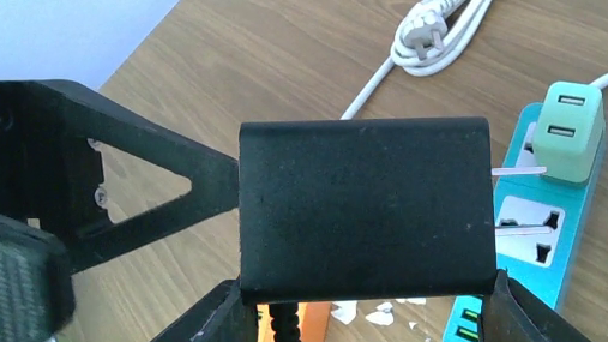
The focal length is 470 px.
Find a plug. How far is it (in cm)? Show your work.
Location: (572, 124)
Edge pixels: (555, 177), (582, 84)
Span in pixels = √((582 − 555)² + (177 − 84)²) = 97 px
Actual span ≈ 4.9 cm
Distance = focal length × actual span ÷ span in pixels = 470 × 4.9 ÷ 97 = 23.7 cm
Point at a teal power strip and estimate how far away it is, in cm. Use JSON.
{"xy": [540, 261], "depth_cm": 24.6}
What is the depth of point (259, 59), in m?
0.464
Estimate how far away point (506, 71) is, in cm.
34.3
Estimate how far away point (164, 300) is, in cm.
37.2
